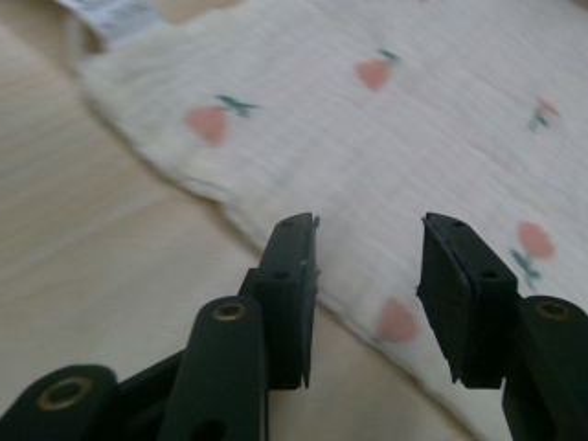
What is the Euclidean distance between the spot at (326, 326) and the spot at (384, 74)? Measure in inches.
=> 4.8 inches
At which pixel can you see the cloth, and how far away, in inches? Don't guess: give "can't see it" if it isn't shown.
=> (495, 120), 7.3 inches
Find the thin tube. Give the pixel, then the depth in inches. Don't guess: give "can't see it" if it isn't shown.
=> can't see it
